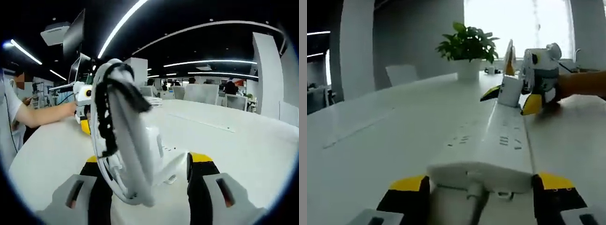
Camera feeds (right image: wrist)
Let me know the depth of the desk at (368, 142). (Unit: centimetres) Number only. 22.1
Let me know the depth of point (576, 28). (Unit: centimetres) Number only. 158.9
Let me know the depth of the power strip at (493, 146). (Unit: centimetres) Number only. 12.6
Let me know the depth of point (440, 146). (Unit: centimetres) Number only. 20.2
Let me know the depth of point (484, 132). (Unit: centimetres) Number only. 15.2
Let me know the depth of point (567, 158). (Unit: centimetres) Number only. 13.8
